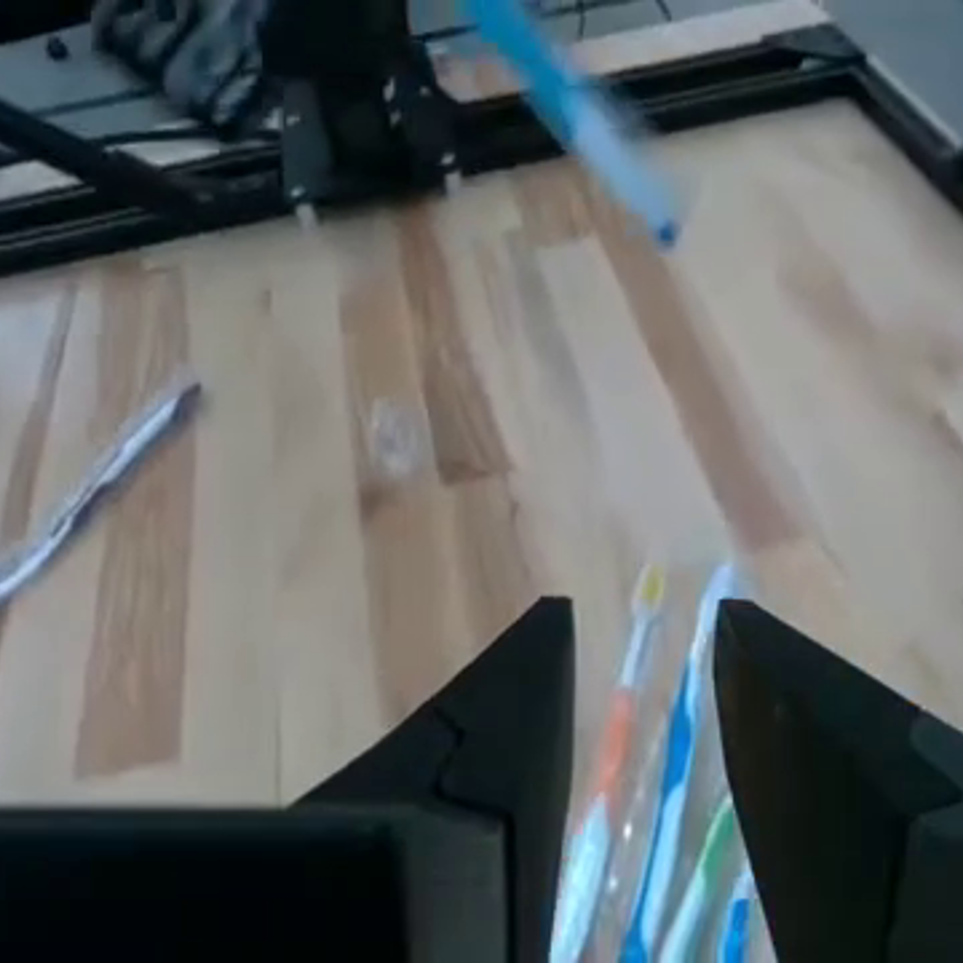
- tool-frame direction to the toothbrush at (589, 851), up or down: down
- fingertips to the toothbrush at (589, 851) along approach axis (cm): 15.8
